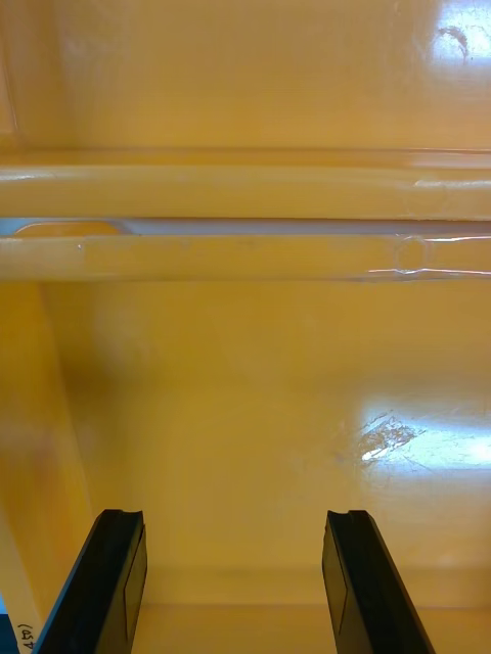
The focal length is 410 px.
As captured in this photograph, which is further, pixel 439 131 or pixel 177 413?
pixel 177 413

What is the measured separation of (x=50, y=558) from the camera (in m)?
0.22

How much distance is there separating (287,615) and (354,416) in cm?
16.8

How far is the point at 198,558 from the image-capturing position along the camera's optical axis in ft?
0.91

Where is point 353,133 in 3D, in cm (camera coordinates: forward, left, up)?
(17.2, -5.0, 8.3)

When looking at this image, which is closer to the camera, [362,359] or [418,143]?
[418,143]

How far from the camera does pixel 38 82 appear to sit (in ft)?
0.54

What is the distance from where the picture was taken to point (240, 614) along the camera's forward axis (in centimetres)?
28.6

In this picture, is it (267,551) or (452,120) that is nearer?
(452,120)

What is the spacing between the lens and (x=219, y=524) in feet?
0.86

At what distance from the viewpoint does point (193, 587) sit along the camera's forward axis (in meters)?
0.29

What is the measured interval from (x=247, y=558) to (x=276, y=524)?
37 millimetres

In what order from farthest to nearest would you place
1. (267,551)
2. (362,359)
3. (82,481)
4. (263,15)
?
(267,551)
(82,481)
(362,359)
(263,15)

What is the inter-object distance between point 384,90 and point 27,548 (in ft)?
0.87

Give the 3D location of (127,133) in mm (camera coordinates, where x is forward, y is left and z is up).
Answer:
(172, 47, 83)

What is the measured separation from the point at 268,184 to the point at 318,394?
13.6 cm

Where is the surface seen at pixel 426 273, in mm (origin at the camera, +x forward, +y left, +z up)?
(126, -59, 17)

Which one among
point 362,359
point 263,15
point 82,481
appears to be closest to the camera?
point 263,15

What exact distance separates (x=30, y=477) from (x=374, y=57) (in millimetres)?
243

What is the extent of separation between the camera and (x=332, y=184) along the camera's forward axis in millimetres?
120

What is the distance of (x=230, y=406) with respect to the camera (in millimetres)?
227

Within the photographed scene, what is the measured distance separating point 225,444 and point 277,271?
143 millimetres

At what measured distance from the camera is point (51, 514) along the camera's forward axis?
0.713 feet
